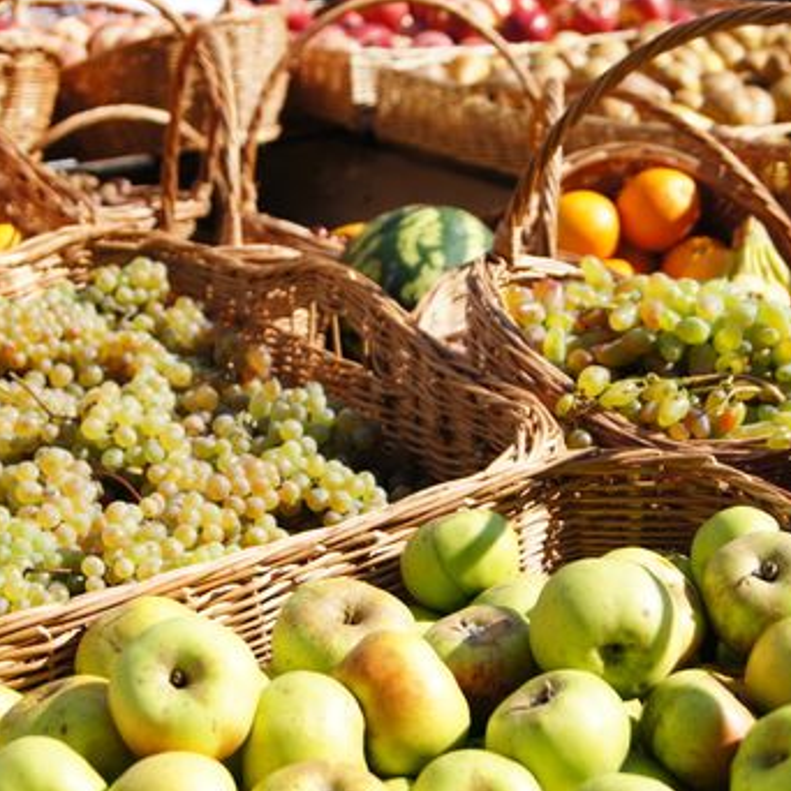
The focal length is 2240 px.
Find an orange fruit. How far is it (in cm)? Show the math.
Position in the image: (658, 207)
Opposite edges: (634, 244), (681, 172)
Size in the image = √((681 - 634)² + (244 - 172)²) = 86 px
True size ≈ 8.2 cm
Depth = focal length · true size / size in the image = 2240 · 8.2 / 86 = 213.6 cm
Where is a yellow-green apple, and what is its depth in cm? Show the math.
Position in the image: (186, 690)
Opposite edges: (109, 701), (264, 676)
Size in the image = √((264 - 109)² + (701 - 676)²) = 157 px
True size ≈ 8.6 cm
Depth = focal length · true size / size in the image = 2240 · 8.6 / 157 = 122.7 cm
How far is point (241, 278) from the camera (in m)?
1.845
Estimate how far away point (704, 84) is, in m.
2.540
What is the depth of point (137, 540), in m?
1.469
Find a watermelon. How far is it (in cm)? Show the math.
Position in the image: (417, 248)
Opposite edges: (345, 262), (489, 230)
Size in the image = √((489 - 345)² + (262 - 230)²) = 148 px
True size ≈ 13.7 cm
Depth = focal length · true size / size in the image = 2240 · 13.7 / 148 = 207.4 cm
